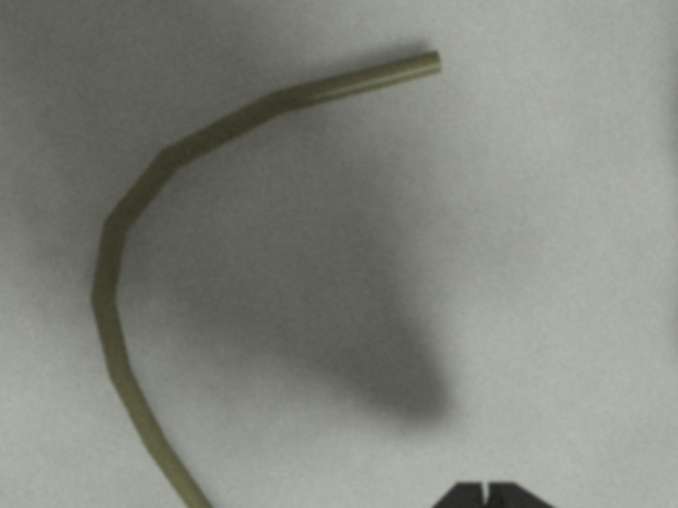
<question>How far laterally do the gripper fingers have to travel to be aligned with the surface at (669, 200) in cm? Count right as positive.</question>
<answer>+4.4</answer>
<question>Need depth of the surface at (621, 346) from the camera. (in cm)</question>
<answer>14.5</answer>
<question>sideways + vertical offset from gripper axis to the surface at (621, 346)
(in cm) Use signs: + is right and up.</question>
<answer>+3.4, +2.4</answer>
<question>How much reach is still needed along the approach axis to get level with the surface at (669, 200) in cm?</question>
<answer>3.4</answer>
